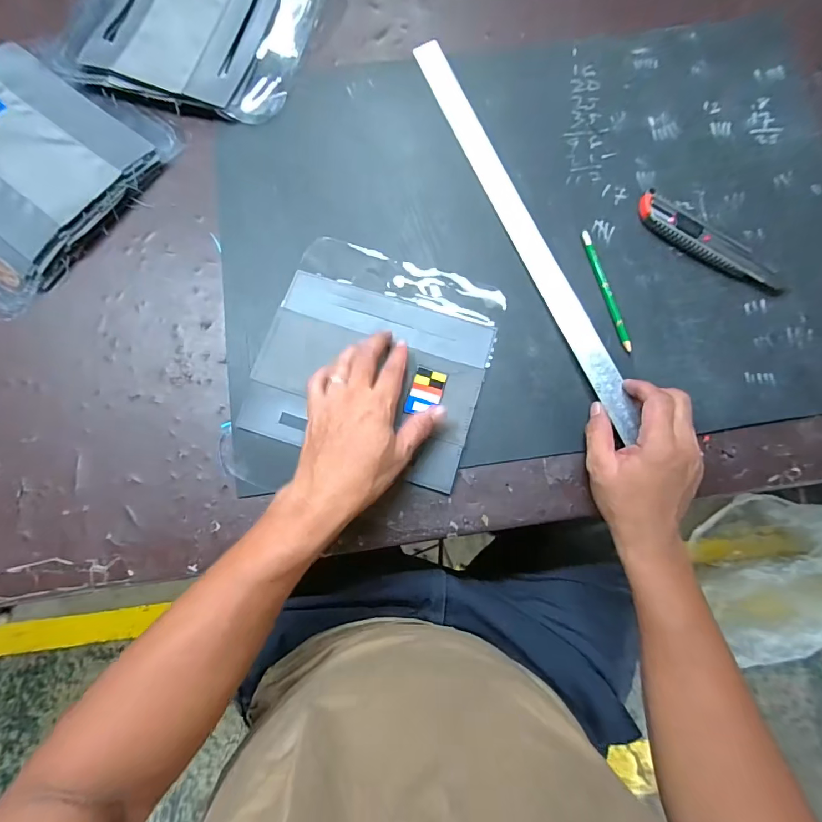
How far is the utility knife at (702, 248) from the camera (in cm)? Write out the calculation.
Opposite edges: (639, 199), (784, 290)
True span across the view ≈ 17.9 cm
Span in the image = √((784 - 639)² + (290 - 199)²) = 171 px
Focal length ≈ 430 px
Distance = focal length · true span / span in the image = 430 · 17.9 / 171 = 45.0 cm
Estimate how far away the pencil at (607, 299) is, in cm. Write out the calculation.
Opposite edges: (583, 230), (630, 353)
True span across the view ≈ 13.5 cm
Span in the image = √((630 - 583)² + (353 - 230)²) = 132 px
Distance = focal length · true span / span in the image = 430 · 13.5 / 132 = 44.0 cm
